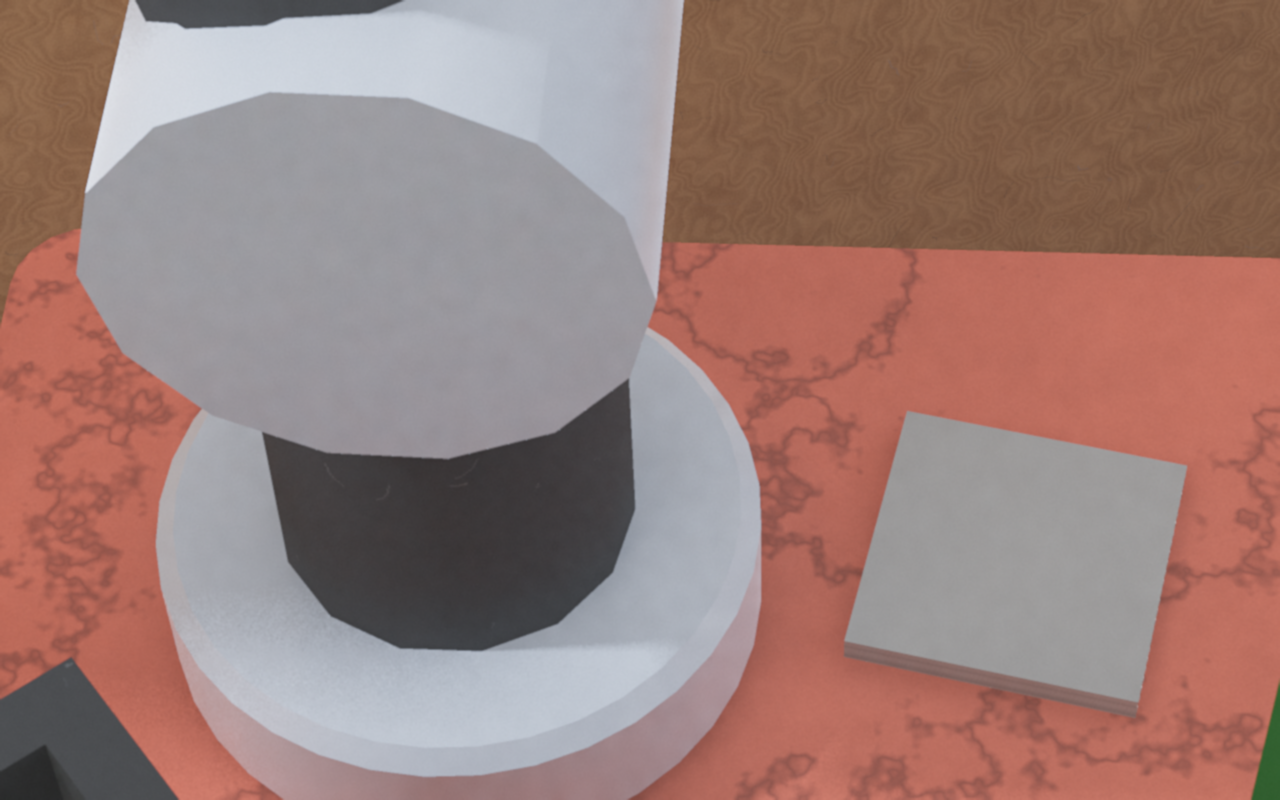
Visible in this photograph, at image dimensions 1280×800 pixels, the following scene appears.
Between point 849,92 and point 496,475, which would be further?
point 849,92

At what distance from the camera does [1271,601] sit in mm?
684

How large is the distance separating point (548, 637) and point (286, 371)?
0.381ft

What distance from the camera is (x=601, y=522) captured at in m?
0.63

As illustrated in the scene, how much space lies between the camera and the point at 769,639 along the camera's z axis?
0.68 meters

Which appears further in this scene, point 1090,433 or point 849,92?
point 849,92

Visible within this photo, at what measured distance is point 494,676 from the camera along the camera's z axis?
63.7cm

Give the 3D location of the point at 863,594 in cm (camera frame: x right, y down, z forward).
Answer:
(4.6, 4.0, 68.1)

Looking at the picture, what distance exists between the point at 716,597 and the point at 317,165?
174mm

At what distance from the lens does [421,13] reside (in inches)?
19.69

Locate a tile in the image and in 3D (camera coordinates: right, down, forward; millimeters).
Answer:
[1017,563], at (79, 34, 684)

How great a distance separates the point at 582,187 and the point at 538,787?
0.17 m

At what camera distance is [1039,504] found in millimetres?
693

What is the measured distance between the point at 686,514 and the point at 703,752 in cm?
4.9

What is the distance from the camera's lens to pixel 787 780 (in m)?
0.66

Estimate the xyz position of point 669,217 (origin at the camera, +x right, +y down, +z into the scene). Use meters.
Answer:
(0.010, -0.059, 1.055)

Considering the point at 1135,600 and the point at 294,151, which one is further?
the point at 1135,600

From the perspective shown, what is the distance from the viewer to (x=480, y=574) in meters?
0.62
